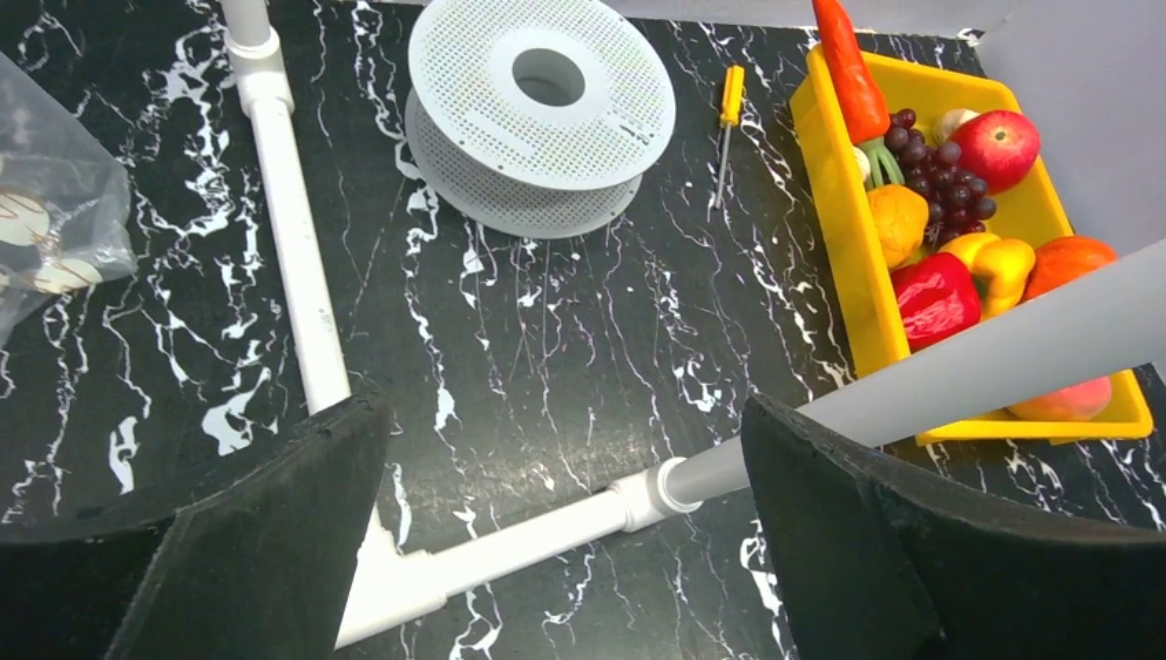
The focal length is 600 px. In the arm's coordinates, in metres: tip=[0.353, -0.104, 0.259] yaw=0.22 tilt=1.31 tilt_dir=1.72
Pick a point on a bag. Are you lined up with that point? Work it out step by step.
Bag: at (66, 253)
Where the gripper would land, going straight down: (452, 521)
Error right in the image ≈ -0.229 m
Error up in the image ≈ 0.129 m
Image right, in the arm's axes = (cos(yaw), sin(yaw)) = (cos(0.22), sin(0.22)) = (0.976, 0.218)
Image up, in the arm's axes = (-sin(yaw), cos(yaw)) = (-0.218, 0.976)
Move = error right × image right + error up × image up = -0.229 × (0.976, 0.218) + 0.129 × (-0.218, 0.976) = (-0.252, 0.076) m
New position = tip + move = (0.353, -0.104) + (-0.252, 0.076) = (0.101, -0.028) m
Distance to move = √((-0.252)² + 0.076²) = 0.263 m
Lined up (within 0.02 m)? 0.263 ≥ 0.02, so no
